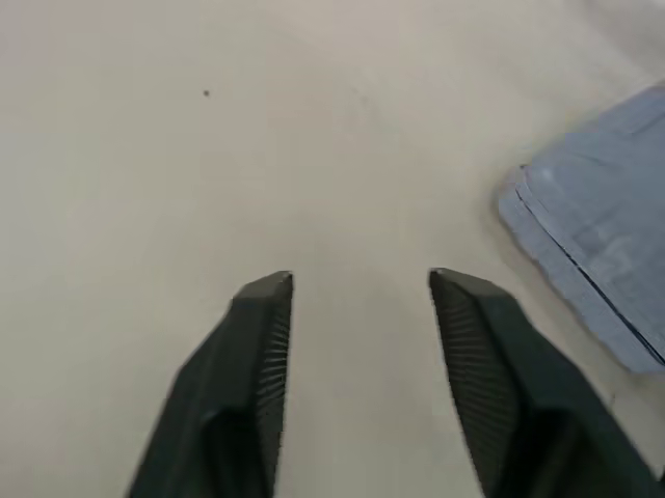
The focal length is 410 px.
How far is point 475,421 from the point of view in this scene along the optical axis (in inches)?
2.86

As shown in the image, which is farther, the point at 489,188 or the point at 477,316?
the point at 489,188

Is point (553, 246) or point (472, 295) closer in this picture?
point (472, 295)

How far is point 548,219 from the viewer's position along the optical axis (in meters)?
0.198

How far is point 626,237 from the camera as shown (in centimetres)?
20.6

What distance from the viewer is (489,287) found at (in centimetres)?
7.9

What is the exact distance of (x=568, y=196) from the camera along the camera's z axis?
20.8cm

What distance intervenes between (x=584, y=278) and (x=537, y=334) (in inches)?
6.05

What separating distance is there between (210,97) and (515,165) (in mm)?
160

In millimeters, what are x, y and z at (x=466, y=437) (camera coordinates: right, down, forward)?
(26, 36, 78)

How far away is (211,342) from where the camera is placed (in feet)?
0.219

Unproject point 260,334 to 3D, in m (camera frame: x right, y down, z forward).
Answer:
(-0.012, 0.014, 0.067)

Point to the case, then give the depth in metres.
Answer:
(604,279), 0.193 metres

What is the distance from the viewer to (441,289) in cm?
9.2

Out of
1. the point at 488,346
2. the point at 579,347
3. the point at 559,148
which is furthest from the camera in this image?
the point at 559,148

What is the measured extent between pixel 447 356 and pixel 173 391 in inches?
2.14

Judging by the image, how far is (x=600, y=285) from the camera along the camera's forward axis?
191mm

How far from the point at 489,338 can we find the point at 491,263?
0.134 m
